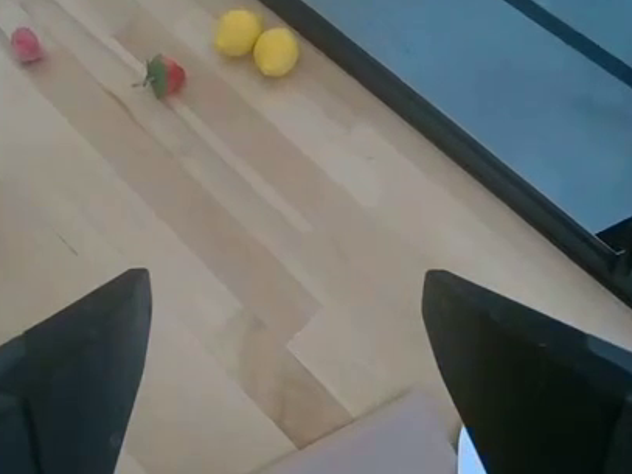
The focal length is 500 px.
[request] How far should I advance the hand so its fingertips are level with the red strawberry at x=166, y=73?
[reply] 15.7in
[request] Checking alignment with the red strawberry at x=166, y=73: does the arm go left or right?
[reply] Left
